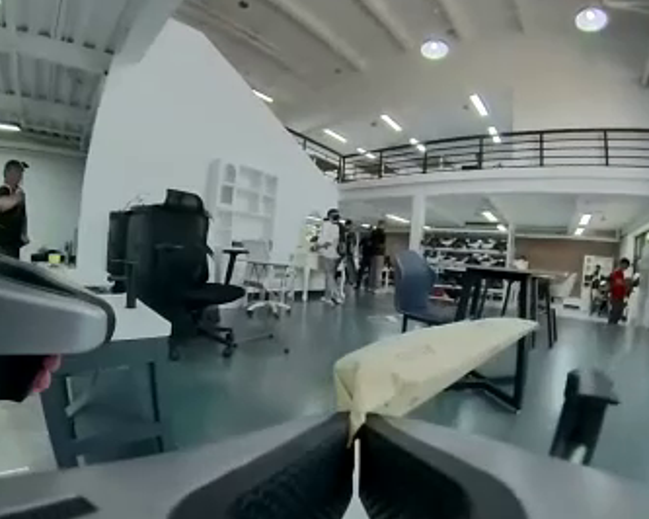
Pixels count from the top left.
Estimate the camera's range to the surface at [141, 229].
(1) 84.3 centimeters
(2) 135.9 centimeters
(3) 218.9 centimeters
3
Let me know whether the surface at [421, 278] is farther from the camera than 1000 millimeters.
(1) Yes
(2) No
1
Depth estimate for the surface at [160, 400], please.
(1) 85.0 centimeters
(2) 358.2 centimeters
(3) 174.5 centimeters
1
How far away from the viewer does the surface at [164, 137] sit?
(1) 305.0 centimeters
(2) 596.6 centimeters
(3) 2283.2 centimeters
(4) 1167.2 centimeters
1
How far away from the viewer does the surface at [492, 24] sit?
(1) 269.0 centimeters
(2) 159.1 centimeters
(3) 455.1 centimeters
3
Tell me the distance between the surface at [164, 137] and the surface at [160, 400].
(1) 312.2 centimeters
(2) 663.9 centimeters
1
